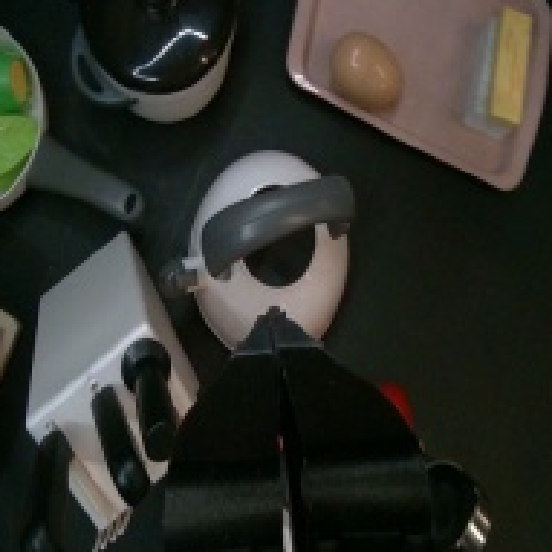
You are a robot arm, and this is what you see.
Input: which is nearer, pixel <484, 62> or pixel <15, 403>
Output: Pixel <15, 403>, I think.
Input: How far is it from pixel <406, 342> over to pixel <325, 108>?
Output: I get 0.163 meters.
Input: Give a pixel on a lidded pot, and its distance along the optical axis in m.
Output: <163, 13>, 0.330 meters
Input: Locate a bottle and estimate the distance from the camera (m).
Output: I can't see the bottle here.
